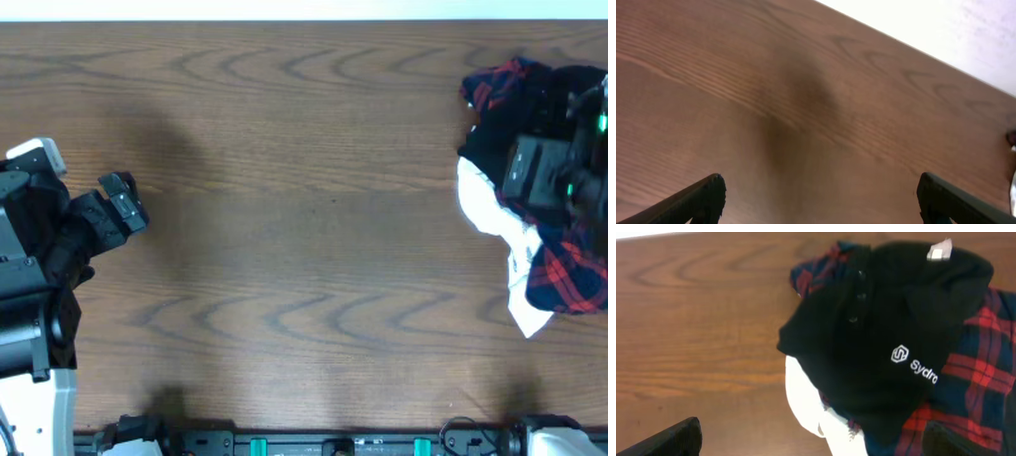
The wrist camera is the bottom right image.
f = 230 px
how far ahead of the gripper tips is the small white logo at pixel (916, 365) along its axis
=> 16.9 centimeters.
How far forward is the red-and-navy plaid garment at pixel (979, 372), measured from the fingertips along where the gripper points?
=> 16.6 centimeters.
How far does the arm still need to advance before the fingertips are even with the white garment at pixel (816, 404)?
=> 19.6 centimeters.
